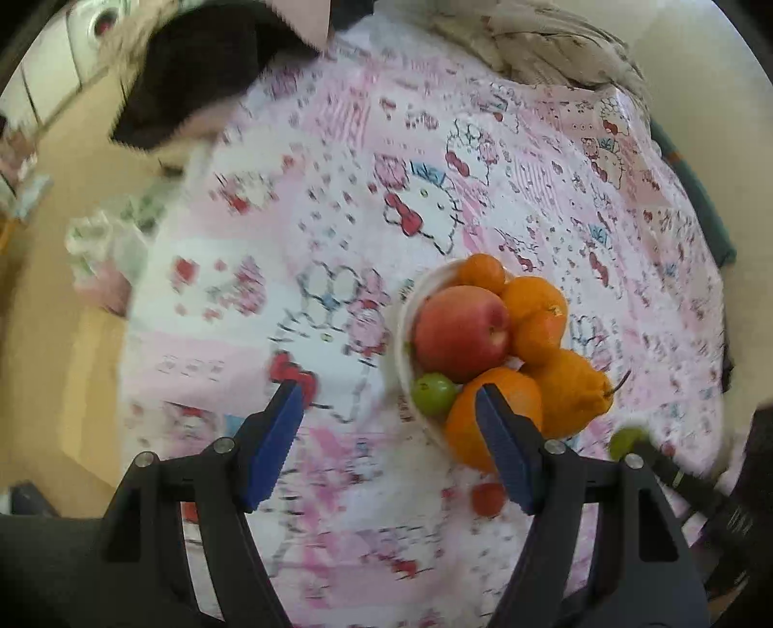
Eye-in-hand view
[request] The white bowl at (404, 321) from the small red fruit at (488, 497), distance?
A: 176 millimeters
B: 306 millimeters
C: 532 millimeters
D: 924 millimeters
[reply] A
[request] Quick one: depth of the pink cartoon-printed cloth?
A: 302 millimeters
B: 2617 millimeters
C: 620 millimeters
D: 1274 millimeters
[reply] A
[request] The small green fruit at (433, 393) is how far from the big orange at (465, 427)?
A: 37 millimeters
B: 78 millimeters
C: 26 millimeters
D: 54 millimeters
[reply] A
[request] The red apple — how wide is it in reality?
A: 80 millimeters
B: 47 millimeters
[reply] A
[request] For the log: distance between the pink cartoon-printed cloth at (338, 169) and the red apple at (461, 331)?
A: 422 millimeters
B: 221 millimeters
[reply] B
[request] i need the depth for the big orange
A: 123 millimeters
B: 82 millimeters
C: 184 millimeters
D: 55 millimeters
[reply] C
